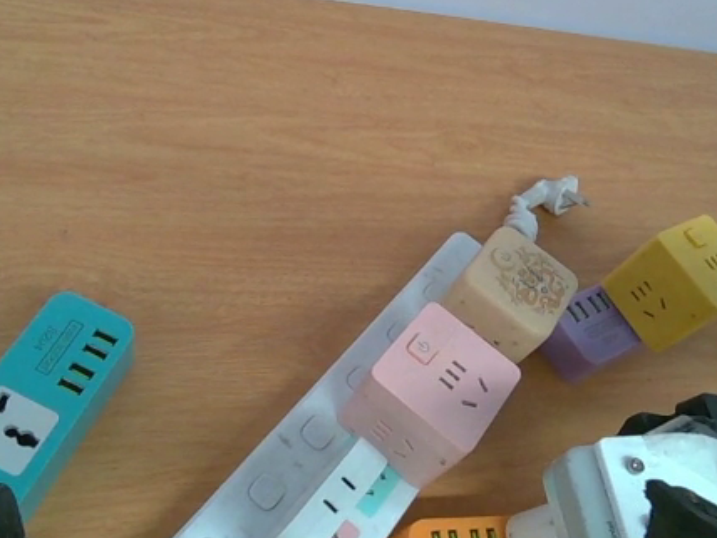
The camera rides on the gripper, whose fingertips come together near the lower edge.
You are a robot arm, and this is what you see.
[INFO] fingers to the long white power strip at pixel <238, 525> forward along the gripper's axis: 15.6 cm.
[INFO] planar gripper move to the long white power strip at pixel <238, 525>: 4.2 cm to the left / 16.1 cm down.
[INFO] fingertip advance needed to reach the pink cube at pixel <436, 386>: 18.5 cm.
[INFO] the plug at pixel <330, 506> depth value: 26.3 cm.
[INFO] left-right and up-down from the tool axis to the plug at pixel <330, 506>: 0.1 cm to the right / 12.1 cm down.
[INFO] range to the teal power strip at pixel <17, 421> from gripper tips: 25.5 cm.
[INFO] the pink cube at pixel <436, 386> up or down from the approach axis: Down.
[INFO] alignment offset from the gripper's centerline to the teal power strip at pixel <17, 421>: 14.6 cm to the left / 11.7 cm down.
